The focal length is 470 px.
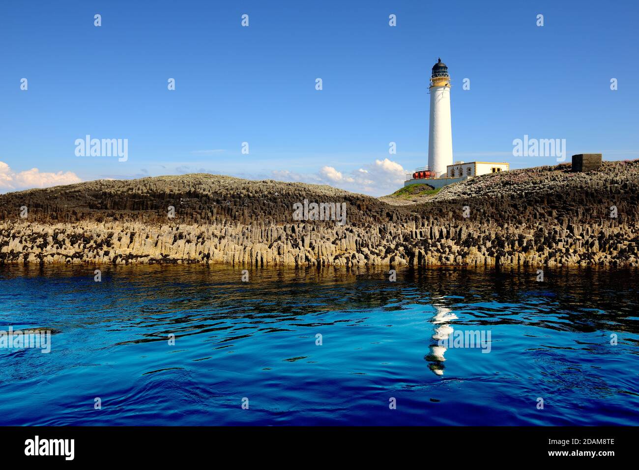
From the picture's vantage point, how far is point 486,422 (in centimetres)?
848

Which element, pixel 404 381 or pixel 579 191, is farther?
pixel 579 191

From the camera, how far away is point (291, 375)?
11.2 meters

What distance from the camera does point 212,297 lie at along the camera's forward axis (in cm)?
2211

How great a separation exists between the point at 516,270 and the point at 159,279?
22.9 m

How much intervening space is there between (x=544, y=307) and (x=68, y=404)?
1810 cm

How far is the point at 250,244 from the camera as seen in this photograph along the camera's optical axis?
37031mm

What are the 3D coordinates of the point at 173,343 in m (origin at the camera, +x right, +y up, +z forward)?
(-4.36, -3.25, 14.09)

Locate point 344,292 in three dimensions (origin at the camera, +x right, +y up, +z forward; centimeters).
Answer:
(127, -289, 2372)

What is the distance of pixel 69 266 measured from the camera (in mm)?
33188

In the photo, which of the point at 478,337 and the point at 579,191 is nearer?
the point at 478,337

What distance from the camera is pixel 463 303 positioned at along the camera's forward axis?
20781 mm

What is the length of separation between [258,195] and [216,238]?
10737mm

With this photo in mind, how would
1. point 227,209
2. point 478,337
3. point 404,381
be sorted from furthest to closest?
point 227,209 → point 478,337 → point 404,381

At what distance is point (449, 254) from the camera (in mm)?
35562

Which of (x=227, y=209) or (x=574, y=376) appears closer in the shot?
(x=574, y=376)

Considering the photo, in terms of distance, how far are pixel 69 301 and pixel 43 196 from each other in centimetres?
3228

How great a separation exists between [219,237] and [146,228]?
21.0 ft

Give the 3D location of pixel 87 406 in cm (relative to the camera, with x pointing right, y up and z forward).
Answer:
(-457, -339, 929)

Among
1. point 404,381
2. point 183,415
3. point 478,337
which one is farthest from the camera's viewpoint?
point 478,337

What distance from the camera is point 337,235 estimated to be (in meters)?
38.1

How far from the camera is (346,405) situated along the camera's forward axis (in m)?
9.30

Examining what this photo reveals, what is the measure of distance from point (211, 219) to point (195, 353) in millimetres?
29783
